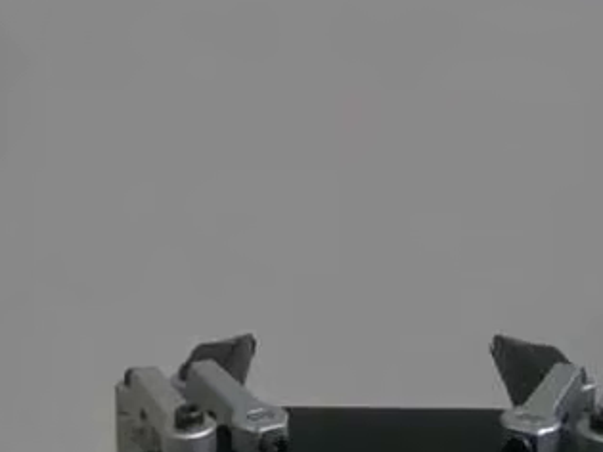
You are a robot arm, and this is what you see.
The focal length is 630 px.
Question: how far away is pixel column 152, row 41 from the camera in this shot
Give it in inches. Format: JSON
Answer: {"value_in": 19.4}

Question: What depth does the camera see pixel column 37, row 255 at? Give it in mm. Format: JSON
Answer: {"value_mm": 544}

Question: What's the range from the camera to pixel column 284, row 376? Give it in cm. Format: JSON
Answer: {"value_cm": 46.7}

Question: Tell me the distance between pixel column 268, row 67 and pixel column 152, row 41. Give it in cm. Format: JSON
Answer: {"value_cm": 10.4}

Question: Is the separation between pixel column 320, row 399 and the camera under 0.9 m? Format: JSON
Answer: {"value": true}

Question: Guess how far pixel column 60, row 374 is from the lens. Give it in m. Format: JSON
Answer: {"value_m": 0.538}

